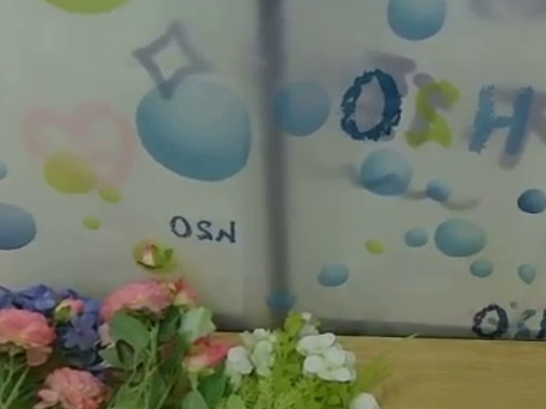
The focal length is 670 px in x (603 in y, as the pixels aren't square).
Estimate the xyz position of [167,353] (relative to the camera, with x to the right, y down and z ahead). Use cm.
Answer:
(-11.1, 17.6, 71.8)

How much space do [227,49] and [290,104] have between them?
82 millimetres

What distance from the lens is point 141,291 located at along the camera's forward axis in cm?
74.1

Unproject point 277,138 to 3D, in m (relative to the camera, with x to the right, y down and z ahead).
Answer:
(0.006, -0.074, 0.692)

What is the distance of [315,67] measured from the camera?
65.3 centimetres

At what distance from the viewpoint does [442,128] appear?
69.3cm

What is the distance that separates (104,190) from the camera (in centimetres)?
76.9

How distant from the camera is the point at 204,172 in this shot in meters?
0.732

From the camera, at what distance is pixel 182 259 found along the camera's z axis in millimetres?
813

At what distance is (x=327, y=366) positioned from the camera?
658 mm

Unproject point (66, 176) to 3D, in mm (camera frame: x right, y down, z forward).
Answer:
(-221, -32, 761)

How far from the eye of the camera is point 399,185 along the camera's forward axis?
2.399ft

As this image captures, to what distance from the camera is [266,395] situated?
2.152ft

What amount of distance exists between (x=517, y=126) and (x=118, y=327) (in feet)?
1.558
